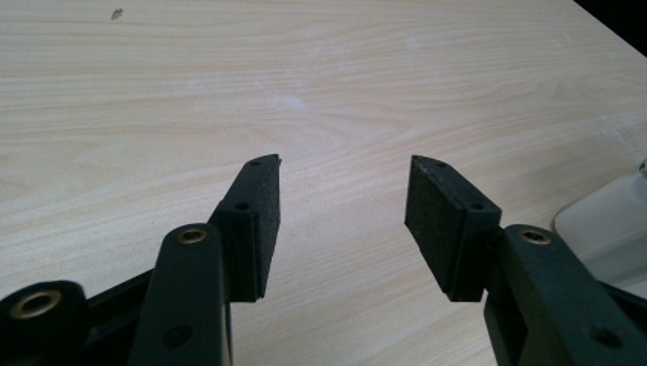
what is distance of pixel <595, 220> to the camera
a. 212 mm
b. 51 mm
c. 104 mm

a. 212 mm

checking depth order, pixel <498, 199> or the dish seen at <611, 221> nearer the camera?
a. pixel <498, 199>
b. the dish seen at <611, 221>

b. the dish seen at <611, 221>

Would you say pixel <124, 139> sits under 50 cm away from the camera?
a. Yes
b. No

a. Yes

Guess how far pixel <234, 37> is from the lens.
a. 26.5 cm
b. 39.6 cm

a. 26.5 cm

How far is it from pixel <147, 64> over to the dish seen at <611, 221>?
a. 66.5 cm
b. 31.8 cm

b. 31.8 cm

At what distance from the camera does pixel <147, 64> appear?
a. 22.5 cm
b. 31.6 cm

a. 22.5 cm

